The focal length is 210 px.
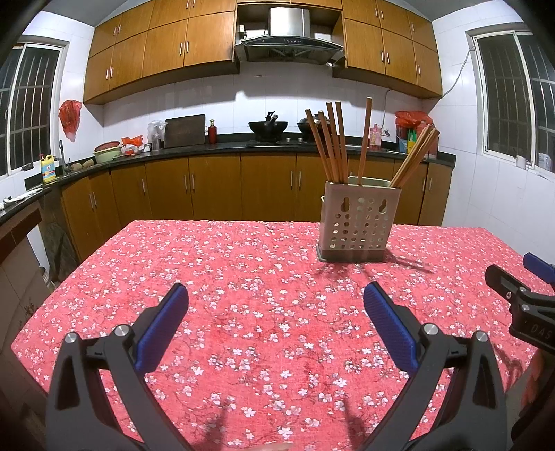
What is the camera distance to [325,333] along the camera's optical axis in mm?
229

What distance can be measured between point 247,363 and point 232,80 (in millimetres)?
2134

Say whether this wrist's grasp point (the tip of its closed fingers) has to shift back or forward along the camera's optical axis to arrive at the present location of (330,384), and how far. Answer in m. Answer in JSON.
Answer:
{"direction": "forward", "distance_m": 0.034}

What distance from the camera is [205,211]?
1544mm

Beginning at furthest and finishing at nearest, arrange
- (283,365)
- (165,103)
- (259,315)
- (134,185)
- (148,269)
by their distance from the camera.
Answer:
1. (165,103)
2. (134,185)
3. (148,269)
4. (259,315)
5. (283,365)

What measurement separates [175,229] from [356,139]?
77.67 inches

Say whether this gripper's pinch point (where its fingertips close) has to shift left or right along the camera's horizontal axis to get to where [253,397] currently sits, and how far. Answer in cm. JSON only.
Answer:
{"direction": "left", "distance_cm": 2.1}

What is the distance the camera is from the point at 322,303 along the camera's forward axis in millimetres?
280

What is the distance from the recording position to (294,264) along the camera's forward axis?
36.8cm

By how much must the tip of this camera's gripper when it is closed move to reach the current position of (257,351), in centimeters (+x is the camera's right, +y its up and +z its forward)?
(-2.1, -10.3, 7.5)

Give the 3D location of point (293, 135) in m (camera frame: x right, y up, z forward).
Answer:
(0.163, 0.850, 1.874)

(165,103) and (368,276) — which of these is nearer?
(368,276)

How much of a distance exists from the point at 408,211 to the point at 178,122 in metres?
2.27

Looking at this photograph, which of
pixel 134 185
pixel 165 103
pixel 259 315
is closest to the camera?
pixel 259 315

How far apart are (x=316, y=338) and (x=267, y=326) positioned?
0.198 feet

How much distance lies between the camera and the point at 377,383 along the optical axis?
0.513 feet

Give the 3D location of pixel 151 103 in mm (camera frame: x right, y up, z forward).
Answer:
(-1288, 1264, 1638)

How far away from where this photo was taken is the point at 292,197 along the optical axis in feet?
5.06

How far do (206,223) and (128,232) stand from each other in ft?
0.71

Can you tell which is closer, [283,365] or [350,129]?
[283,365]

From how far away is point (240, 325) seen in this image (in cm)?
24.1

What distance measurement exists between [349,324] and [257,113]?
1959 mm

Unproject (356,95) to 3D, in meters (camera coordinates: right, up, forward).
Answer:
(0.794, 1.309, 1.731)

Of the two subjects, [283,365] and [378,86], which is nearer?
[283,365]

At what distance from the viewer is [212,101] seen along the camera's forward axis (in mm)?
1708

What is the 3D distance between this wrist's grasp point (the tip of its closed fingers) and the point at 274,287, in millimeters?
189

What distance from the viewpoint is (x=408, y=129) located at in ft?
5.67
